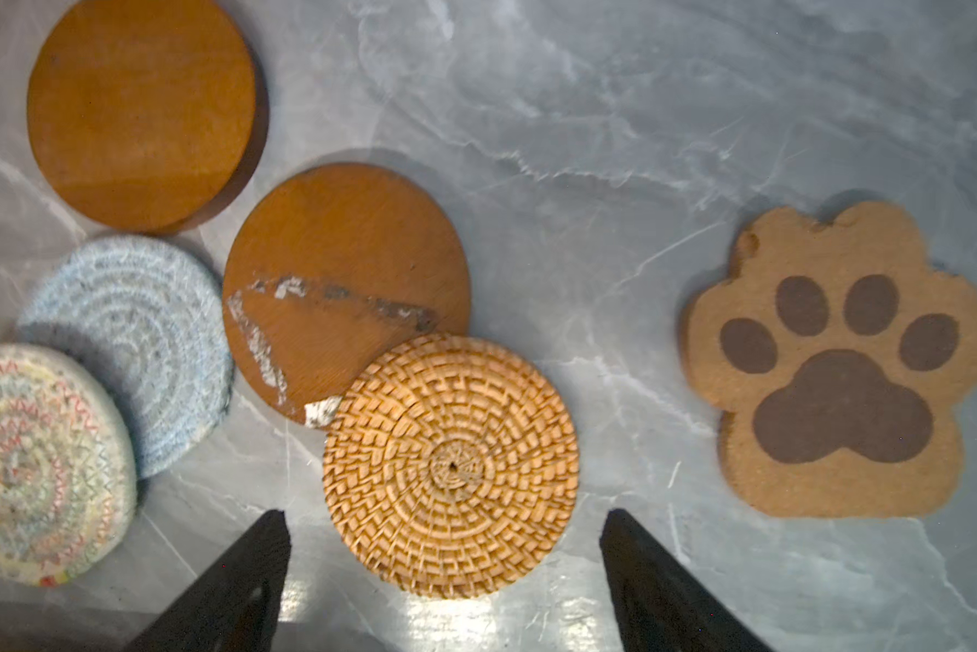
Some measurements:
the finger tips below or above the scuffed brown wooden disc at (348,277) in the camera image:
below
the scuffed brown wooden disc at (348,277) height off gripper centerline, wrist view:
1.2 inches up
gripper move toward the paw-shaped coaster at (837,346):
6.3 inches right, then 0.4 inches up, then 2.6 inches forward
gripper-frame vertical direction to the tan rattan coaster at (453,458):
down
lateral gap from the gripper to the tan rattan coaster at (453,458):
0.1 inches right
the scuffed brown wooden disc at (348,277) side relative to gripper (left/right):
left
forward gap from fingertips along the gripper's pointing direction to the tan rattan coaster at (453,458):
2.1 inches
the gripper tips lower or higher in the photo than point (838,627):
higher
